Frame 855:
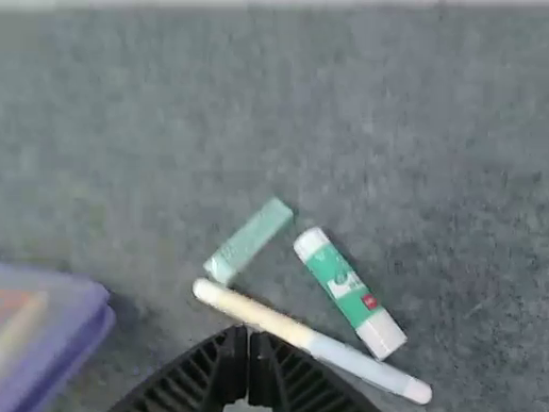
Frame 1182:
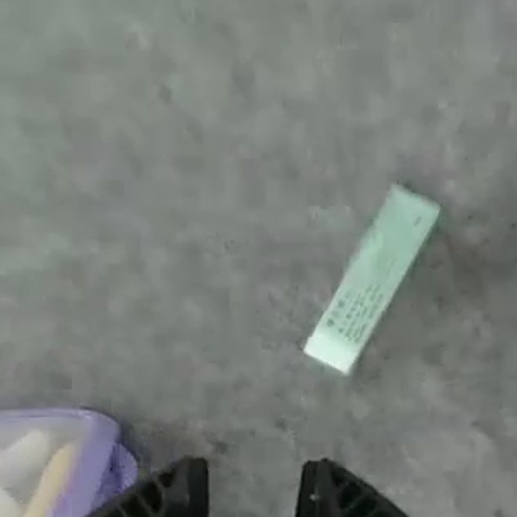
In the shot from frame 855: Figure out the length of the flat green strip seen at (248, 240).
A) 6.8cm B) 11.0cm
A
